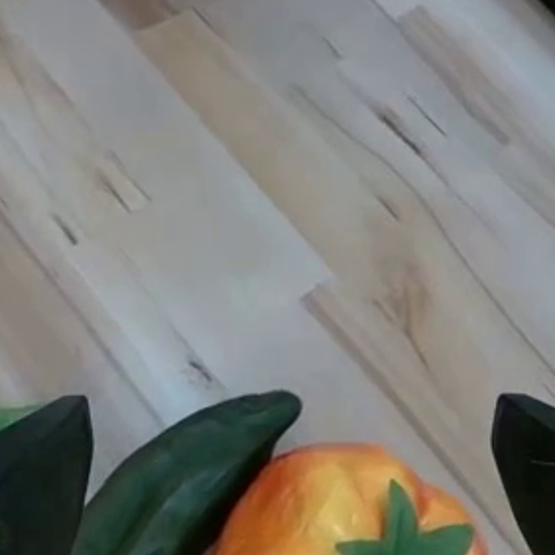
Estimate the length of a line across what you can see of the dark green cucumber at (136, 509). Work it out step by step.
True size ≈ 3.8 cm
Endpoints: (103, 486), (199, 554)
Apparent size = √((199 − 103)² + (554 − 486)²) = 118 px
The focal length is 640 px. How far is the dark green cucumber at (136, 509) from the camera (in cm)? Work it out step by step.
Distance from the camera = focal length × true size / apparent size = 640 × 3.8 / 118 = 20.6 cm
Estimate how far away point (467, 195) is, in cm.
30.6
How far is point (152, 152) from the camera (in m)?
0.279
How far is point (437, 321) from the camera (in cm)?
27.6
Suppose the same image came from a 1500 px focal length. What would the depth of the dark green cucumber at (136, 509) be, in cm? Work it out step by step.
Distance from the camera = focal length × true size / apparent size = 1500 × 3.8 / 118 = 48.3 cm
